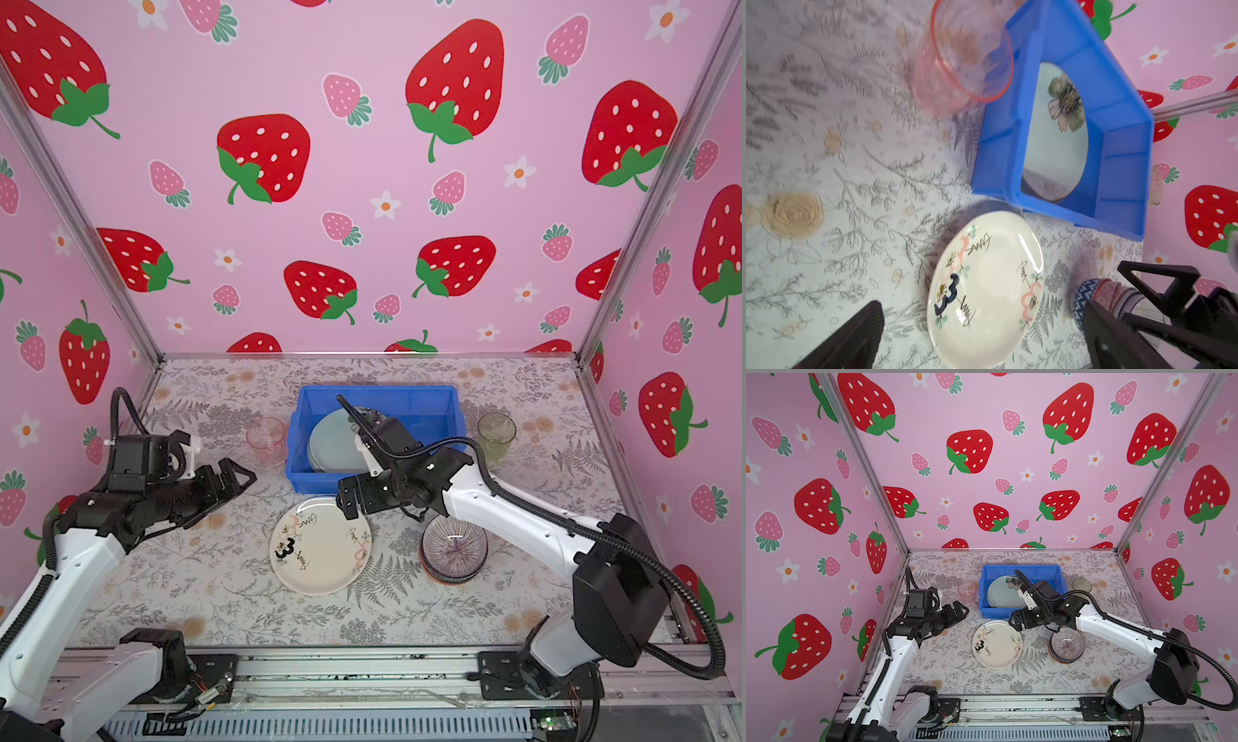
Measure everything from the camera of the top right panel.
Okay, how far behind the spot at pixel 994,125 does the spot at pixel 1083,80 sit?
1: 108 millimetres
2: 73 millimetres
1

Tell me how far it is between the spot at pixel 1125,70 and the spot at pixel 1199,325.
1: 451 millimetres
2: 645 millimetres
2

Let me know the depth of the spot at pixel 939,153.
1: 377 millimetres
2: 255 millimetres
2

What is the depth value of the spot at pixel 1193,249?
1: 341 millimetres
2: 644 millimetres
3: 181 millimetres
2

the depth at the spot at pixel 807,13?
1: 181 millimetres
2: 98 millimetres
1

